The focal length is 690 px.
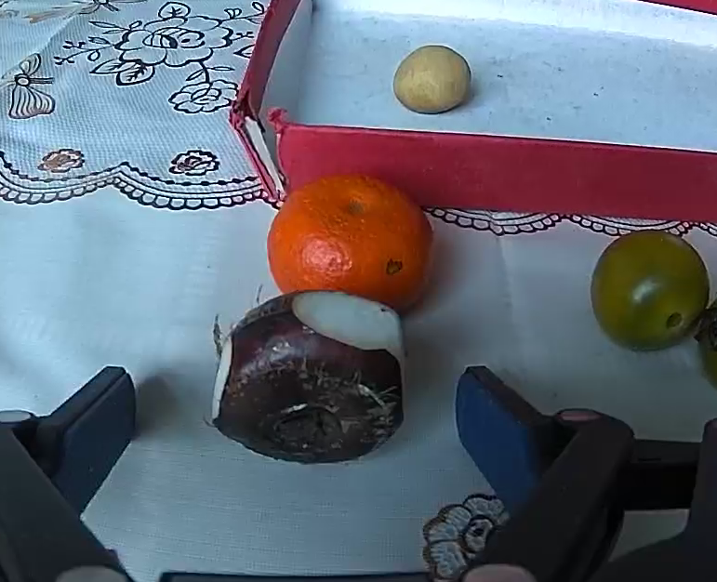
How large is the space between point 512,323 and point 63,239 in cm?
14.1

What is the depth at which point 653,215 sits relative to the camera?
233 millimetres

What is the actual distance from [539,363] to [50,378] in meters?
0.129

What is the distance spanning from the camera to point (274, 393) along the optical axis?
0.444 feet

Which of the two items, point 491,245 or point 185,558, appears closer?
point 185,558

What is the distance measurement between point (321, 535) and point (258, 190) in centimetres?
13.0

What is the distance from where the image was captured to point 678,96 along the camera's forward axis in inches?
12.30

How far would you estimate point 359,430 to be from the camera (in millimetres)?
142

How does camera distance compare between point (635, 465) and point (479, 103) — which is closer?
point (635, 465)

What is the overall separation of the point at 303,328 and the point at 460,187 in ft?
0.347

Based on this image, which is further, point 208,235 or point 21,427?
point 208,235

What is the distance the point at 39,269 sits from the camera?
0.198m

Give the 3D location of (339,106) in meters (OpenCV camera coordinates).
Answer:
(-0.007, -0.076, 0.282)

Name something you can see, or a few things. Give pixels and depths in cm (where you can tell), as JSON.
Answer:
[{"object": "dark purple water chestnut", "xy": [310, 381]}, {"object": "red tray", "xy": [612, 169], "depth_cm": 21.5}, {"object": "small tan fruit", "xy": [432, 79], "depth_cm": 26.6}]

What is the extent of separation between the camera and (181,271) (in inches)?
7.98

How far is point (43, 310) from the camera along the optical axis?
0.607ft

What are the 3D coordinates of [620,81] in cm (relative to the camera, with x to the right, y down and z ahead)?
(13.3, -10.1, 31.9)

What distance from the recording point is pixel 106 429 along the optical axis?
12.5 centimetres
